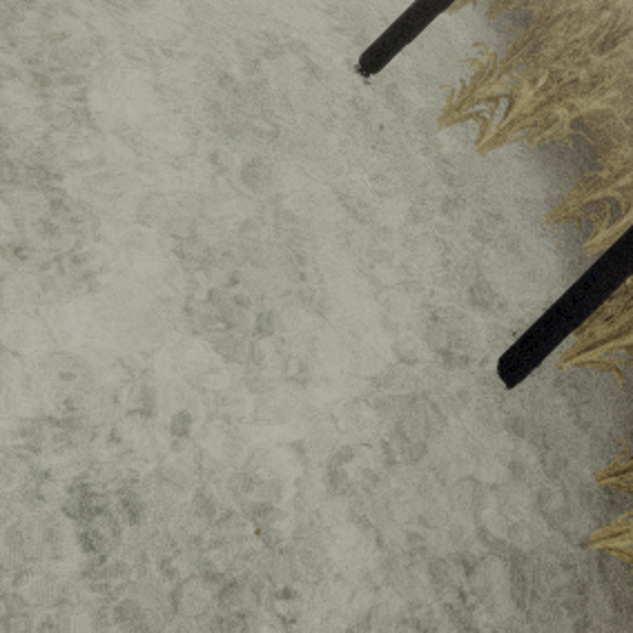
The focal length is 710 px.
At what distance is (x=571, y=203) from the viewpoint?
8427 millimetres

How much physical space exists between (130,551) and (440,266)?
420 cm

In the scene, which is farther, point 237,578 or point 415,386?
point 415,386

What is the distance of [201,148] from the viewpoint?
6249 millimetres

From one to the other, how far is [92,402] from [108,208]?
157cm

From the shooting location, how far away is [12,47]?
5.54 m

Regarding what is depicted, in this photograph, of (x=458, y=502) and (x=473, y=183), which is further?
(x=473, y=183)

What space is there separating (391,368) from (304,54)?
368 centimetres

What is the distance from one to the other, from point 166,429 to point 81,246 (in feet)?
4.85

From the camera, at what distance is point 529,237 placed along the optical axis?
8.50 metres

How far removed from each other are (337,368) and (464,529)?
5.30ft

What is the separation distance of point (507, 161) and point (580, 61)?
5.39ft

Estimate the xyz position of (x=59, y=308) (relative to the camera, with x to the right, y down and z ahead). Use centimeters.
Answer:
(-180, -7, 490)

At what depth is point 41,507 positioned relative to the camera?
4363 mm

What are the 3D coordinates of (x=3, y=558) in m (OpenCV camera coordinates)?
(-1.78, 1.34, 4.15)

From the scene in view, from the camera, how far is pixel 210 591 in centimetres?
475

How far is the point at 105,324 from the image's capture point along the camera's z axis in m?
5.06

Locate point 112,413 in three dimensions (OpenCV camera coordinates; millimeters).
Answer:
(-1379, 625, 4834)

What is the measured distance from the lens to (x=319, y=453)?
5.63 metres

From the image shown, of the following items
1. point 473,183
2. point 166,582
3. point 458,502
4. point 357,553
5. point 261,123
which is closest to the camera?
point 166,582

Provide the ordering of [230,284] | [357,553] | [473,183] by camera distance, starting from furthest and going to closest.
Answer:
[473,183] → [230,284] → [357,553]

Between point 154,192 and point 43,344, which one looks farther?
point 154,192

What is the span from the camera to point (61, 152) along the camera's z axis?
17.7 ft
